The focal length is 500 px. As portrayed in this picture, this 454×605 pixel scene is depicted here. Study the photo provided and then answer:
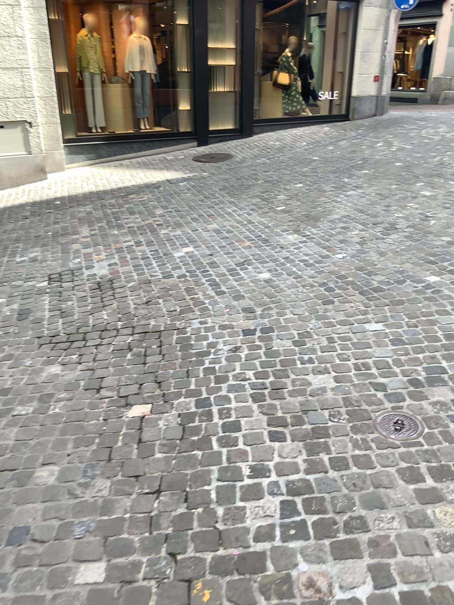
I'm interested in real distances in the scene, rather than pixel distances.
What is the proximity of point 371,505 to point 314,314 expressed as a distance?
161 cm

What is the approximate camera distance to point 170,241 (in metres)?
4.99

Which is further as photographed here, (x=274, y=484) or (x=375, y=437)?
(x=375, y=437)

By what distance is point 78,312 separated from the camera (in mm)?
3709

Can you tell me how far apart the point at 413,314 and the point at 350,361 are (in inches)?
27.6

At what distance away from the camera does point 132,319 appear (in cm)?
351

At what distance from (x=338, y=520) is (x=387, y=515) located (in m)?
0.17

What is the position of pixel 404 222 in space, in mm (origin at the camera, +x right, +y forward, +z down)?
(1713, 4832, -709)

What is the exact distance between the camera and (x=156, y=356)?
118 inches

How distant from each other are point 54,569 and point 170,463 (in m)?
0.60

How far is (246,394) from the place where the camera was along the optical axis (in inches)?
100

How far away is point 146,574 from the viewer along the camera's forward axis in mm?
1622

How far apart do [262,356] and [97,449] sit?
1058mm

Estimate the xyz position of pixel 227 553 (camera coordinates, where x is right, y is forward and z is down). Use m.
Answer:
(0.00, 1.68, 0.86)

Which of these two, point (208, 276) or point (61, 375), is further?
point (208, 276)

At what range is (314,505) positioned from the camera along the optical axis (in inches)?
72.4

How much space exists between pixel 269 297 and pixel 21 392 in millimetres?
1745

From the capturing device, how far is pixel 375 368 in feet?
8.68

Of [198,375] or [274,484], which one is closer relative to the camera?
[274,484]

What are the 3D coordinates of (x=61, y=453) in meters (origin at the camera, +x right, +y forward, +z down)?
(-0.73, 2.22, 0.70)

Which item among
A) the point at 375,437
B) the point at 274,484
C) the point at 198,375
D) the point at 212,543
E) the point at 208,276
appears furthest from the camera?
the point at 208,276

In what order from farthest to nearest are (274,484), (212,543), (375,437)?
1. (375,437)
2. (274,484)
3. (212,543)

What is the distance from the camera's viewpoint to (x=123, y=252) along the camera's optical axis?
4.82 meters
